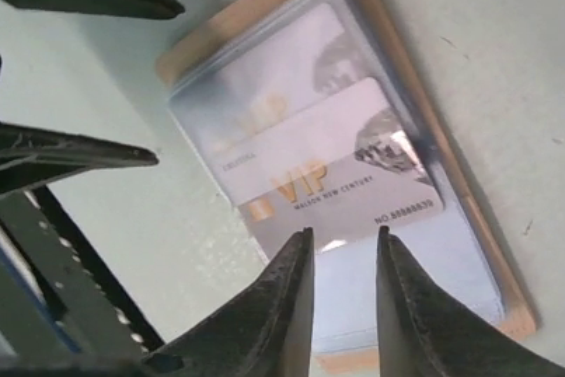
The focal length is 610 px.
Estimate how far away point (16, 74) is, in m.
0.31
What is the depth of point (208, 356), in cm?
7.5
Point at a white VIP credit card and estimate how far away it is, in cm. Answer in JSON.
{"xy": [325, 174], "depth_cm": 22.7}
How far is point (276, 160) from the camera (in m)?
0.23
